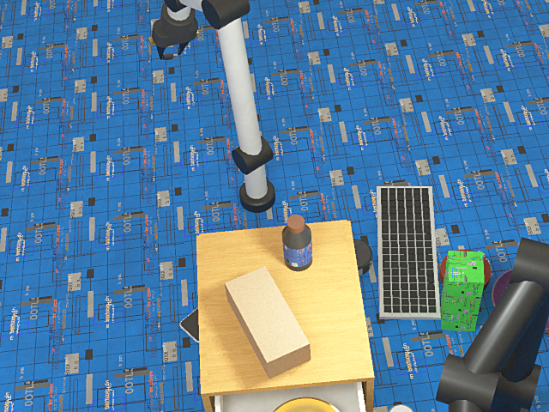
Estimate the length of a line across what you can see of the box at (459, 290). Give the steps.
True span ≈ 7.8 cm
Edge pixels: (442, 288), (481, 294)
Apparent span = √((481 − 442)² + (294 − 288)²) = 39 px
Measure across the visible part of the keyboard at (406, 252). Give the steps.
True span ≈ 12.8 cm
Edge pixels: (378, 253), (436, 252)
Apparent span = √((436 − 378)² + (253 − 252)²) = 58 px
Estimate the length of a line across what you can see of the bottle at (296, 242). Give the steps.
True span ≈ 5.0 cm
Edge pixels: (282, 243), (311, 242)
Apparent span = √((311 − 282)² + (243 − 242)²) = 29 px
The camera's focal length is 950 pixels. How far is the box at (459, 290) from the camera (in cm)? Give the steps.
Distance = focal length × true span / apparent span = 950 × 7.8 / 39 = 190.0 cm
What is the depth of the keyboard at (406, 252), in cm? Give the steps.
Distance = focal length × true span / apparent span = 950 × 12.8 / 58 = 209.7 cm
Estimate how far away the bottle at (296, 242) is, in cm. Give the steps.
Distance = focal length × true span / apparent span = 950 × 5.0 / 29 = 163.8 cm
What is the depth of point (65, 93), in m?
2.527
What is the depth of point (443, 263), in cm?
209.5
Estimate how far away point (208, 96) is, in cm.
248.9
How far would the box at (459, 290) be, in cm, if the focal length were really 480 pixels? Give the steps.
Distance = focal length × true span / apparent span = 480 × 7.8 / 39 = 96.0 cm
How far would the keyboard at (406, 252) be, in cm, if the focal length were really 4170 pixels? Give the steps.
Distance = focal length × true span / apparent span = 4170 × 12.8 / 58 = 920.3 cm
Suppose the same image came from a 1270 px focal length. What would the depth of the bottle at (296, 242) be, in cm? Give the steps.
Distance = focal length × true span / apparent span = 1270 × 5.0 / 29 = 219.0 cm
